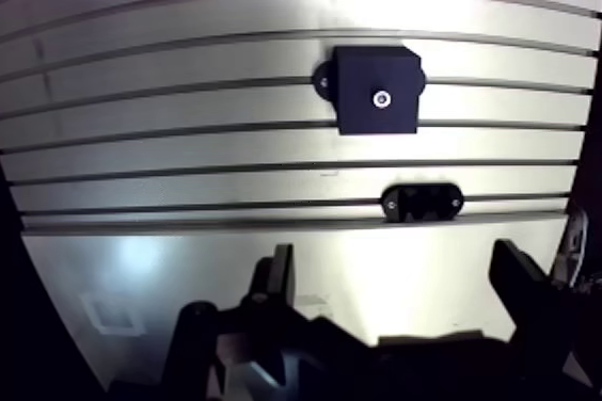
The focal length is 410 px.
Hey, how wide's the dark oval holder at (422, 201)? Reply in plain English.
=> Around 47 mm across.
Depth of the dark oval holder at (422, 201) from the viewer? Reply in plain English.
=> Depth: 480 mm.
the depth at the table at (139, 139)? Reply in plain English.
=> Maybe 442 mm.
Distance between the table at (139, 139) and the dark oval holder at (422, 201) please
Reply in plain English.
=> Close to 343 mm.
